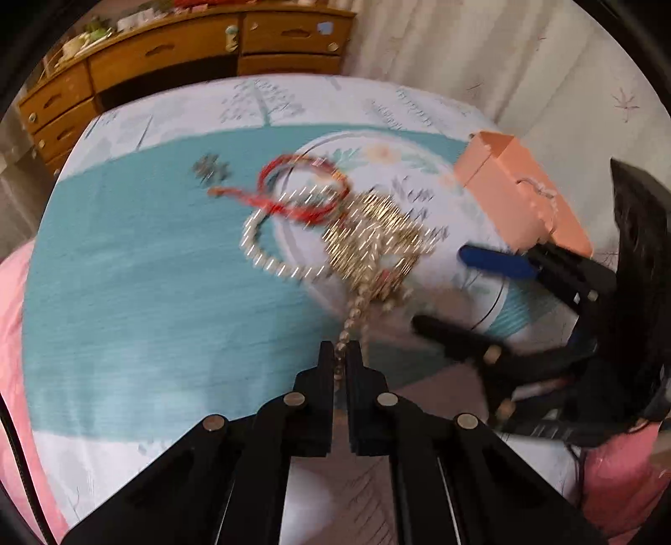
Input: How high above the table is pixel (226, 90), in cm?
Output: roughly 0.0cm
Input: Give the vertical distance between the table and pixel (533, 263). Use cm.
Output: roughly 4.6cm
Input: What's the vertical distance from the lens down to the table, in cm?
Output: roughly 13.3cm
